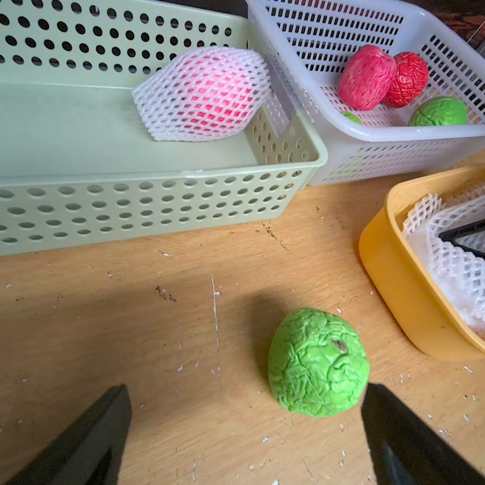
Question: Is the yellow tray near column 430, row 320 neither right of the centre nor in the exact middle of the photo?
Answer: no

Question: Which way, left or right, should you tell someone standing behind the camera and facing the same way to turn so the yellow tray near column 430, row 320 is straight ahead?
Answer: right

